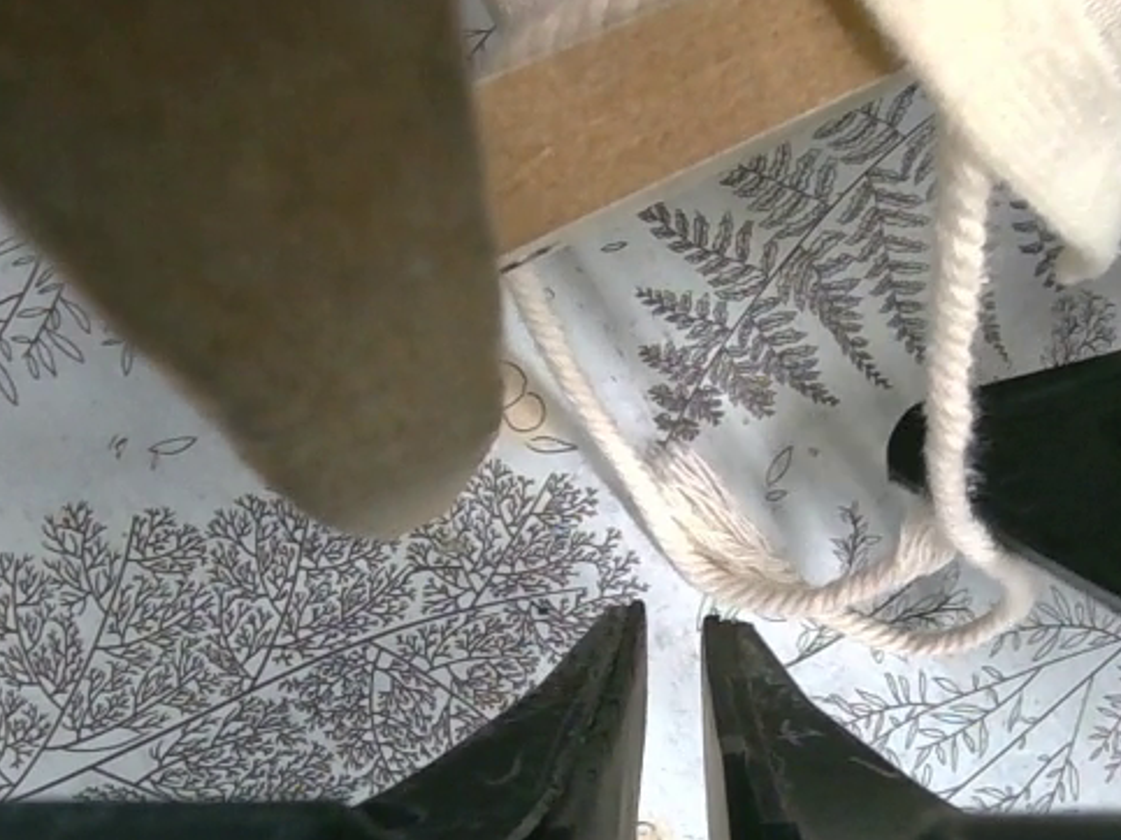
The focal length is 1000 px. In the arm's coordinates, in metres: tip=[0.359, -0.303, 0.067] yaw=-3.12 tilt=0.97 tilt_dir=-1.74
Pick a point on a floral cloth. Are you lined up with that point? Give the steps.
Floral cloth: at (24, 609)
Spot straight below the gripper: (607, 627)
Offset right in the image ≈ -0.104 m
Offset up in the image ≈ 0.004 m
Image right, in the arm's axes = (cos(yaw), sin(yaw)) = (cos(-3.12), sin(-3.12)) = (-1.000, -0.022)
Image up, in the arm's axes = (-sin(yaw), cos(yaw)) = (0.022, -1.000)
Move = offset right · image right + offset up · image up = -0.104 · (-1.000, -0.022) + 0.004 · (0.022, -1.000) = (0.104, -0.002) m
New position = tip + move = (0.359, -0.303) + (0.104, -0.002) = (0.463, -0.305) m
Length of the move = √(0.104² + (-0.002)²) = 0.104 m
Lined up (within 0.02 m)? 0.104 ≥ 0.02, so no
